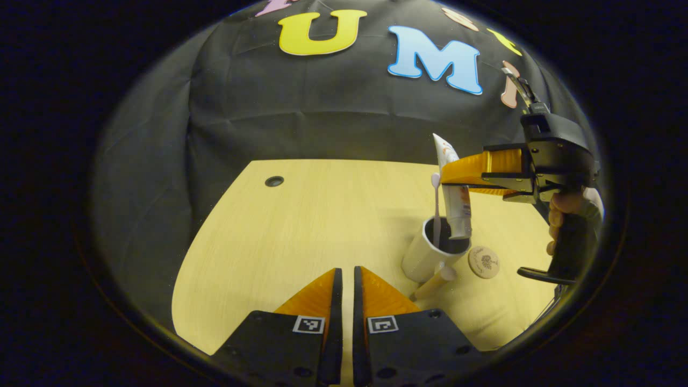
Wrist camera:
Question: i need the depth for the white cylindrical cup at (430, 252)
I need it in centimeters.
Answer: roughly 20.8 cm

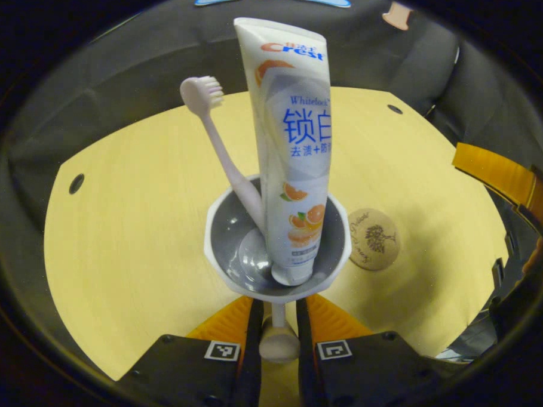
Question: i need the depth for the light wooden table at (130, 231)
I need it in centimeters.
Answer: roughly 24.5 cm

